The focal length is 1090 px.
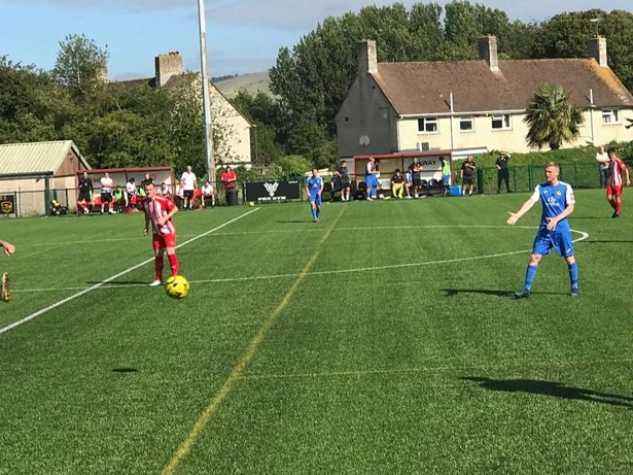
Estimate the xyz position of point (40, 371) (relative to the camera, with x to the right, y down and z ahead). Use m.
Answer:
(-3.03, 1.47, 12.03)

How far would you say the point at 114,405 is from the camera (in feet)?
33.1

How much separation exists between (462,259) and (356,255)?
2890mm

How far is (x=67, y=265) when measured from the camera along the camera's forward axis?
2462 centimetres

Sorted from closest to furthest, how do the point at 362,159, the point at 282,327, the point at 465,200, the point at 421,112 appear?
the point at 282,327 → the point at 465,200 → the point at 362,159 → the point at 421,112

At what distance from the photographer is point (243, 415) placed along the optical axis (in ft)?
30.8

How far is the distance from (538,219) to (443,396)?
72.6ft

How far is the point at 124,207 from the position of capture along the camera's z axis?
5236 centimetres

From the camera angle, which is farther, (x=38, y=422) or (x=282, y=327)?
(x=282, y=327)

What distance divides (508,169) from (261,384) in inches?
1728

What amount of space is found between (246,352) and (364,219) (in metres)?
23.1

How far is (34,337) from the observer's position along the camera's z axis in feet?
47.5

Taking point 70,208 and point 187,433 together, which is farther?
point 70,208

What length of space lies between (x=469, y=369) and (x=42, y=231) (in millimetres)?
30513

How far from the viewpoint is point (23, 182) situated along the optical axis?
59.7m

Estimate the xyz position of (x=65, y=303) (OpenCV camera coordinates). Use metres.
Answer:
(-4.09, 1.07, 17.81)

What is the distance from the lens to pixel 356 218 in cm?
3617

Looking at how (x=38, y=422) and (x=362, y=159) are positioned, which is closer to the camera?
(x=38, y=422)

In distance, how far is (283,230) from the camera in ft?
105

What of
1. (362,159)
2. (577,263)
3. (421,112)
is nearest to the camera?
(577,263)

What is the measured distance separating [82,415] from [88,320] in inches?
240

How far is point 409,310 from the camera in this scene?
15067 mm

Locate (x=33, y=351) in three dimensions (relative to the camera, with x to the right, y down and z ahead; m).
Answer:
(-3.45, 1.39, 13.37)
